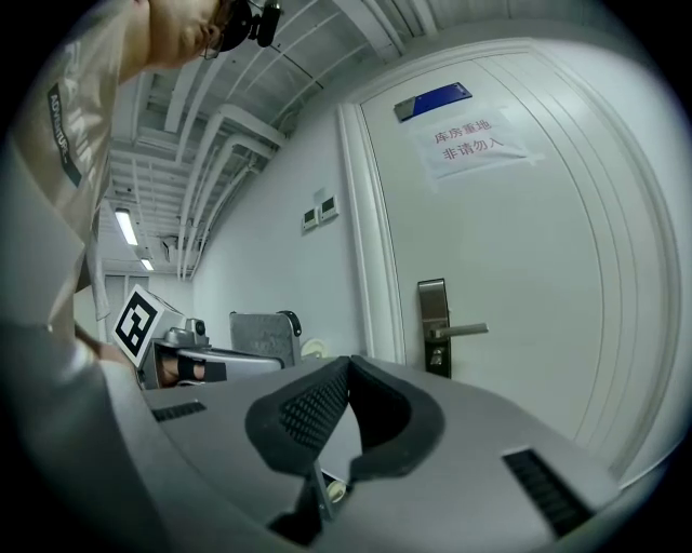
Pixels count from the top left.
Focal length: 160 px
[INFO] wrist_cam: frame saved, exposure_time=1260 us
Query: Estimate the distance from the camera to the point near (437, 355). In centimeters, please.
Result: That's 37.3cm.
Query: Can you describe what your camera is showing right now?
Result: A fisheye view shows a gripper in front of a pale closed door with a paper notice on it, with a person at the left and pipes running along the ceiling of a corridor.
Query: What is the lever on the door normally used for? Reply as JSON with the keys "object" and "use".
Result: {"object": "door handle", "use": "unlatching and opening or closing the door"}
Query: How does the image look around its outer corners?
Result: The corners are dark because of the round fisheye view.
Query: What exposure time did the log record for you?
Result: 1260 us
